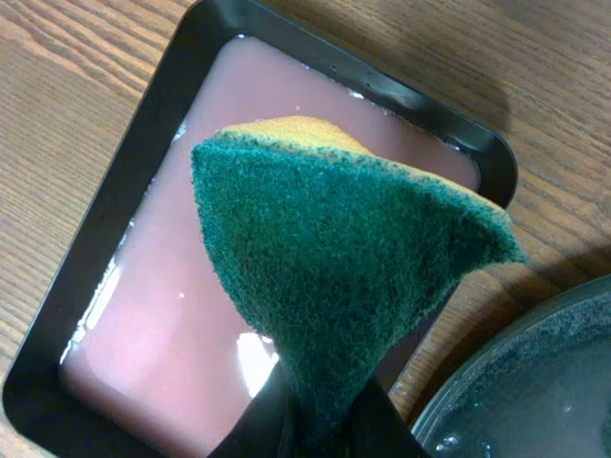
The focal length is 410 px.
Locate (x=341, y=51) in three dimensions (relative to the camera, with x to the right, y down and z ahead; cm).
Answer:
(1.8, -9.0, 20.8)

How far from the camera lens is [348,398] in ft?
0.242

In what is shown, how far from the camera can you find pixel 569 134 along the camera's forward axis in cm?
22.7

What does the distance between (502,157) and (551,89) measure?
0.213 feet

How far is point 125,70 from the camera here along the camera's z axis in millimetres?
260

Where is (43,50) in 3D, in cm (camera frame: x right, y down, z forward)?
(-16.6, -11.3, 26.6)

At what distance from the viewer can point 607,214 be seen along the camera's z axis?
228 mm

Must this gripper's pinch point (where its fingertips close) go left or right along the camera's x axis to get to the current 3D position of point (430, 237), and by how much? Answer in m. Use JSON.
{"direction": "right", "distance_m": 0.018}

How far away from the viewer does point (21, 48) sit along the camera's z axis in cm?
26.8

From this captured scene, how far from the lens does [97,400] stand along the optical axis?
0.275 m

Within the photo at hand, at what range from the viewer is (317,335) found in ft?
0.239

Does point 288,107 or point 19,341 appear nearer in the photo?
point 288,107

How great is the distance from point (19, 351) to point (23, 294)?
0.187 ft

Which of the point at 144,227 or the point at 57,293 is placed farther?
the point at 144,227

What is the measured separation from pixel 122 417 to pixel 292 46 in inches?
10.09

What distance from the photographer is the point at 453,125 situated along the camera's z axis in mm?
210

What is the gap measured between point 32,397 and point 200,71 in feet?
0.727

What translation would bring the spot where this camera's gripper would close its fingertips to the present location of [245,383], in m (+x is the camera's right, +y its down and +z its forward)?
(-0.041, 0.064, 0.167)

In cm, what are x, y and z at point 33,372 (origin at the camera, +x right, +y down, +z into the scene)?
(-16.5, 8.7, 25.6)

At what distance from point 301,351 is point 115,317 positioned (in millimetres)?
232

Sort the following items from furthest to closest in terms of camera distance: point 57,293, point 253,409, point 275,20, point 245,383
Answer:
1. point 245,383
2. point 57,293
3. point 275,20
4. point 253,409

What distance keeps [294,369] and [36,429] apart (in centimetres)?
24.7

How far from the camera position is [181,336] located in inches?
10.45

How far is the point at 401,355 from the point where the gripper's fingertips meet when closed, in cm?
14.2

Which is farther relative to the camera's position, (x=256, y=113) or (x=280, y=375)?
(x=256, y=113)

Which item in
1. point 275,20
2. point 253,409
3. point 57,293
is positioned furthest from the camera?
point 57,293

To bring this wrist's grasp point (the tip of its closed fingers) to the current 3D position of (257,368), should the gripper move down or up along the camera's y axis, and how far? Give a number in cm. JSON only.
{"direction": "down", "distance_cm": 5.3}
